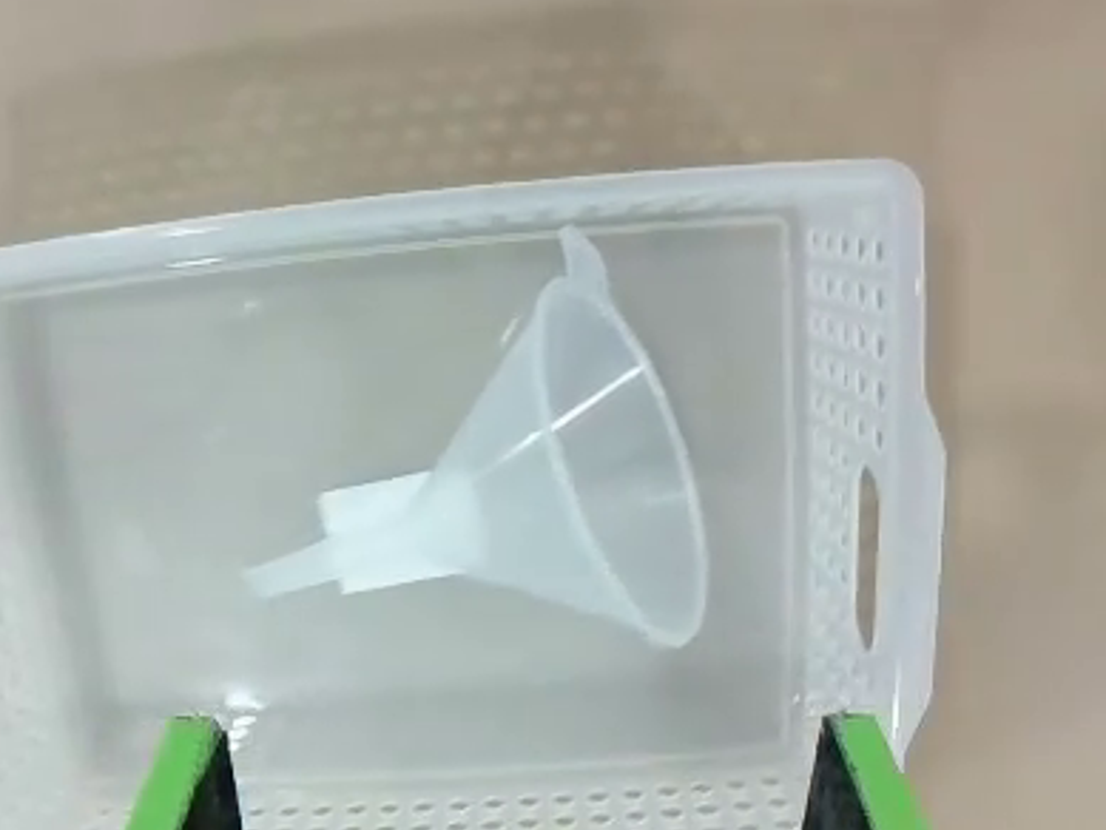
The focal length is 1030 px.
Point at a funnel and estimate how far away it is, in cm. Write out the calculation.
Pixel: (555, 498)
Endpoints: (451, 444), (669, 647)
Size in the image = sqrt((669 - 451)^2 + (647 - 444)^2) = 298 px
Real size ≈ 10.0 cm
Depth = focal length * real size / size in the image = 1030 * 10.0 / 298 = 34.6 cm
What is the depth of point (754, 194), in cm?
23.8
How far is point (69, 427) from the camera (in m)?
0.327
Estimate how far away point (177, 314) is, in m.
0.316
